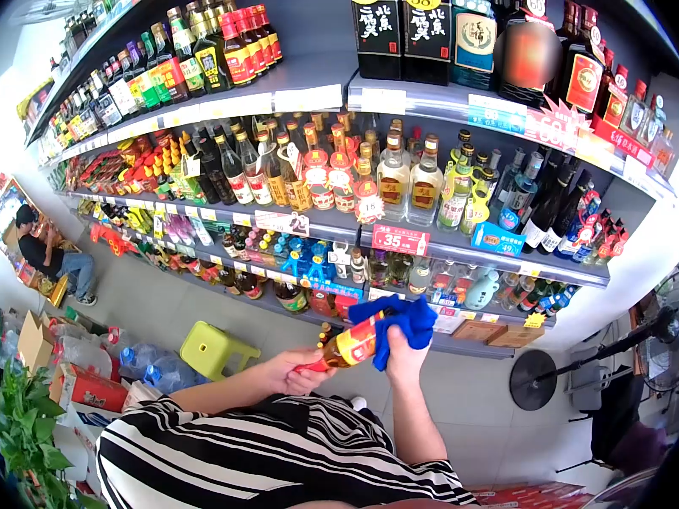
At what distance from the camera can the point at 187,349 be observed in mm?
1155

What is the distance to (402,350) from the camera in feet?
1.052

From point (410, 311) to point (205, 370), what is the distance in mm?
1261

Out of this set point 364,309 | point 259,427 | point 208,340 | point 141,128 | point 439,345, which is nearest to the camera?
point 259,427

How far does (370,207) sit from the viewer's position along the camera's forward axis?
643mm

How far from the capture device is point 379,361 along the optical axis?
13.38 inches

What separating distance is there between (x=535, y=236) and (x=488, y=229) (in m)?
0.138

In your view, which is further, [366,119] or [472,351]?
[472,351]

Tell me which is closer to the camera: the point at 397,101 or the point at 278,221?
the point at 397,101

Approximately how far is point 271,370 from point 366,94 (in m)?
0.475

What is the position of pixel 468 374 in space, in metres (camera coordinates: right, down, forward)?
(0.832, 0.769, 1.397)

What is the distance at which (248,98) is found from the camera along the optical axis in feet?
1.445

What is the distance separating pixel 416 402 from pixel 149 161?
52.68 inches

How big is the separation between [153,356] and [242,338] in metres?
0.595

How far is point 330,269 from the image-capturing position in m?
1.020

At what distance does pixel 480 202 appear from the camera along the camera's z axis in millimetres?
552

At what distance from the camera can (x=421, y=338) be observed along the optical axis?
0.317m

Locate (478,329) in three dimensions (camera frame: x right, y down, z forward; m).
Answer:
(0.668, 0.364, 1.087)

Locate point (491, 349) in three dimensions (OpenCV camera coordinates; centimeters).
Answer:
(84.6, 53.2, 119.9)

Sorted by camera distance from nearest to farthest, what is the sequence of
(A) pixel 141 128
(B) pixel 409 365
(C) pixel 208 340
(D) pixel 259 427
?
(D) pixel 259 427 → (B) pixel 409 365 → (A) pixel 141 128 → (C) pixel 208 340

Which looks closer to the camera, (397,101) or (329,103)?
(397,101)

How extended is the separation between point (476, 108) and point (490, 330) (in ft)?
3.504

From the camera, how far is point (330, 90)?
381 mm
